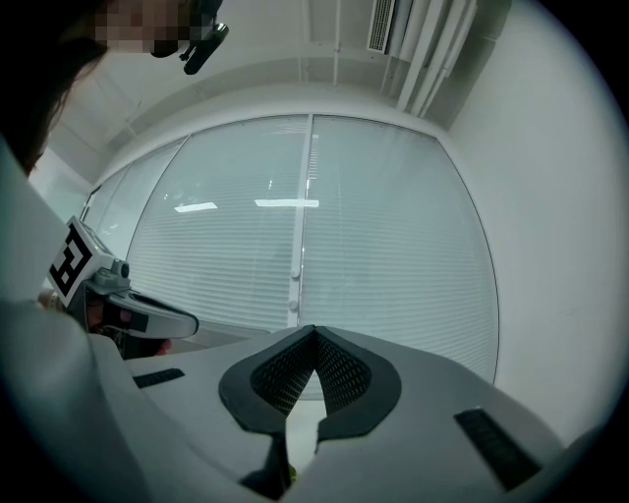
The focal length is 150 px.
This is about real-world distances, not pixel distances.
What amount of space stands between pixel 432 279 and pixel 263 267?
68.7 centimetres

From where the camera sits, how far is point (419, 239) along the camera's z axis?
0.58 m

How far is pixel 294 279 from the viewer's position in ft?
1.66

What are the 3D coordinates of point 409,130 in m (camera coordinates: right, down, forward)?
(0.781, -1.010, 0.905)

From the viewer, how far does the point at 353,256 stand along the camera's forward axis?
0.55m

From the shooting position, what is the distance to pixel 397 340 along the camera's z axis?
1.464 ft

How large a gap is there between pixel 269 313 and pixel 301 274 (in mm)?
179

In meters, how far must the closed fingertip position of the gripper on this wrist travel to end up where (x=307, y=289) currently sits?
0.41

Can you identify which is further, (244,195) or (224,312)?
(244,195)

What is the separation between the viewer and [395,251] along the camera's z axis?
0.56m

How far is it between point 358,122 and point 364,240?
0.99 m

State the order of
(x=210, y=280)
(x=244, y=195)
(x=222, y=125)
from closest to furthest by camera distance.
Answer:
(x=210, y=280) < (x=244, y=195) < (x=222, y=125)

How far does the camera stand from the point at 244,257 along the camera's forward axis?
54.7 centimetres

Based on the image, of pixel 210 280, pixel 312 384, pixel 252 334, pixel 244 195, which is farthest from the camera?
pixel 244 195

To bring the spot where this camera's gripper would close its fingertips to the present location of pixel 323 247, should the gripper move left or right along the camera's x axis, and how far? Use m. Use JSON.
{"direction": "right", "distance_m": 0.039}

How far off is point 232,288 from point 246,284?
58 millimetres

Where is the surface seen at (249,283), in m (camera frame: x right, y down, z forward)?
(-0.246, 0.120, 0.517)

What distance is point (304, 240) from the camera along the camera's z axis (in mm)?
568

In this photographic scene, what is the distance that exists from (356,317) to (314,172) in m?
0.68

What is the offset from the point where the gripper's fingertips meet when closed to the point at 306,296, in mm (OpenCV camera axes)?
(-26, 104, 397)

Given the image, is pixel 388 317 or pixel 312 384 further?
pixel 388 317

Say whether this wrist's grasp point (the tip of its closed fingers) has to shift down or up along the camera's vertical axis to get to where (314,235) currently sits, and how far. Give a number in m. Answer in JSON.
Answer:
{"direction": "up", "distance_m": 0.116}

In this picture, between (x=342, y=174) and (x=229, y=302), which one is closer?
(x=229, y=302)

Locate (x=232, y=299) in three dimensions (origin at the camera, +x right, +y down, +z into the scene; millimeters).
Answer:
(-309, 178, 495)

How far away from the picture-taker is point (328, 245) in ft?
1.87

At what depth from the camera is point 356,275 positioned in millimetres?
531

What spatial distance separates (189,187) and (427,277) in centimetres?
128.6
